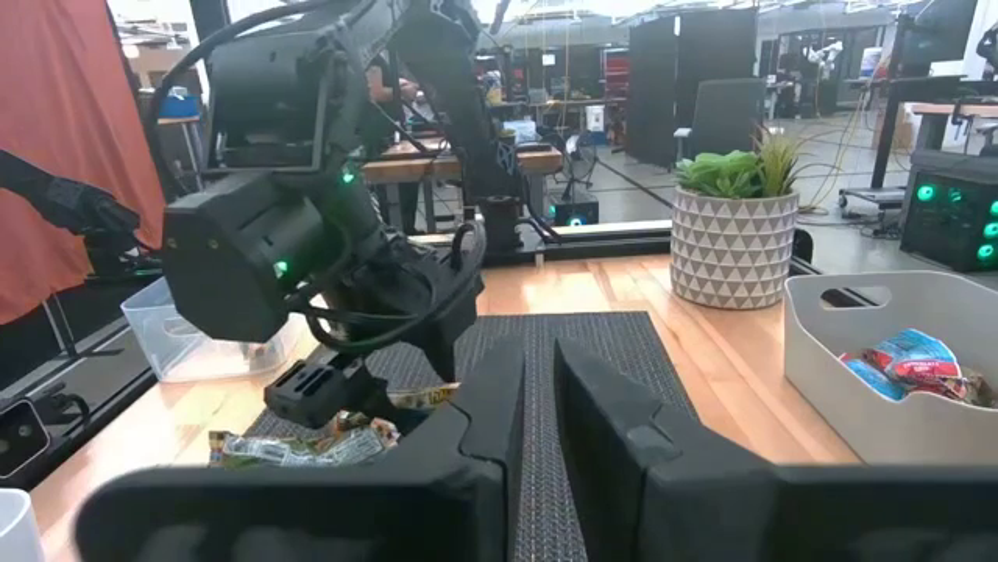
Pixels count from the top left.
How far away from the fingertips is the pale grey opaque bin at pixel column 923, row 430? -> roughly 289 mm
